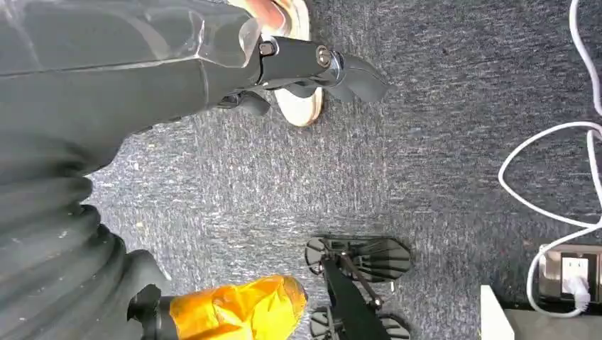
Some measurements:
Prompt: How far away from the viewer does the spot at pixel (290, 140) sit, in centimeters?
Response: 70.7

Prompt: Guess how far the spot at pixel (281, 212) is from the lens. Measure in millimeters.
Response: 743

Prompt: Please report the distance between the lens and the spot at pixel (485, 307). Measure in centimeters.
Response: 59.9

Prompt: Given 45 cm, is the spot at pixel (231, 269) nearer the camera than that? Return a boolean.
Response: false

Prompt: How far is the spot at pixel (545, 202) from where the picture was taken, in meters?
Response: 0.552

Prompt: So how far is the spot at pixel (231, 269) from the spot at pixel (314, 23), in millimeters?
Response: 650

